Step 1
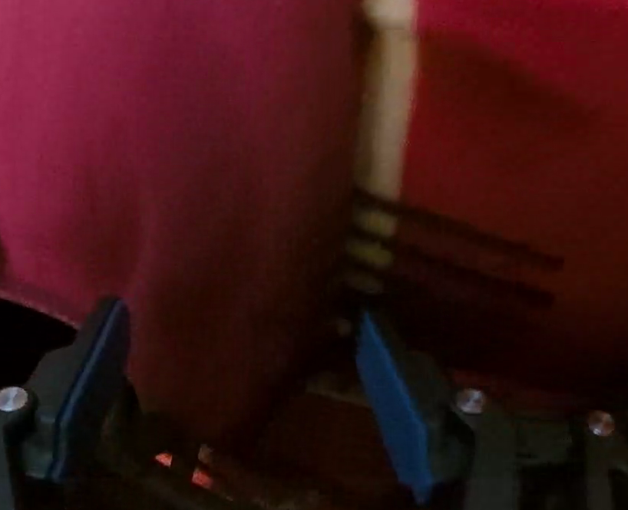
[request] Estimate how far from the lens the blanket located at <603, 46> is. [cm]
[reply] 8.7
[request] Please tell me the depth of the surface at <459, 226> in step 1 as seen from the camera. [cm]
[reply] 11.7
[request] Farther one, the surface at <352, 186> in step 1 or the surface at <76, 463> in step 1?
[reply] surface at <352, 186> in step 1
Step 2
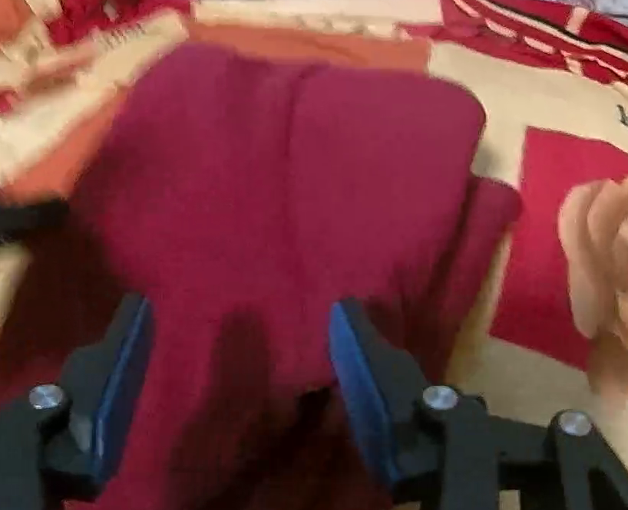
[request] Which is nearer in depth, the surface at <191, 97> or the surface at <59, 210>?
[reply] surface at <59, 210>
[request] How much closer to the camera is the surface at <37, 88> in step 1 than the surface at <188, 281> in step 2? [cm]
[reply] 3.4
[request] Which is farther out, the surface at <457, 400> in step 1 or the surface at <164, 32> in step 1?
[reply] surface at <164, 32> in step 1
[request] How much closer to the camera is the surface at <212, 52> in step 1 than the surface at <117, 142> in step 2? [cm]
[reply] 10.7
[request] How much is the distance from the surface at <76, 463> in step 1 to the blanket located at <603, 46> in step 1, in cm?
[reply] 13.9
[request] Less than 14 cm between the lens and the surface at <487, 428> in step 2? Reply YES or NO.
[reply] YES.
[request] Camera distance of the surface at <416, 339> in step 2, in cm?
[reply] 17.2
